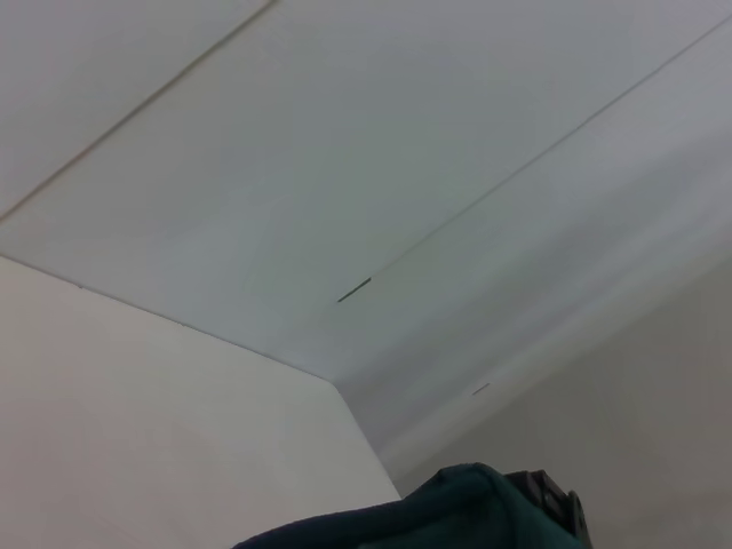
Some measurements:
how far is it the spot at column 452, row 34 to the spot at column 474, row 285
Report lengths in meters. I'd say 0.438 m.
So how far away from us is the spot at column 452, row 34 in this picture in meters? It's 0.473 m away.
Which is the more distant of the spot at column 604, row 260 and the spot at column 48, row 383? It's the spot at column 604, row 260.
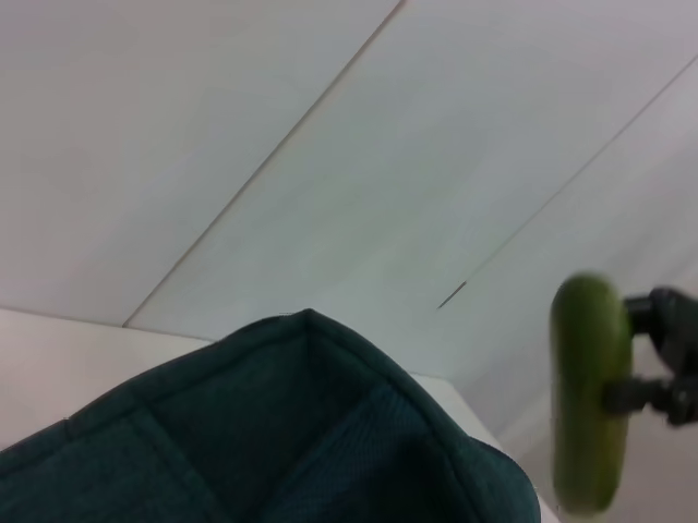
how far is it the spot at column 510, row 283 to the spot at column 669, row 247
Report lengths in meters. I'd say 0.361 m.
So how far away from us is the spot at column 648, row 274 in this picture in meters? It's 1.045 m away.
Which is the more distant of the spot at column 669, row 247 and the spot at column 131, row 218? It's the spot at column 669, row 247.
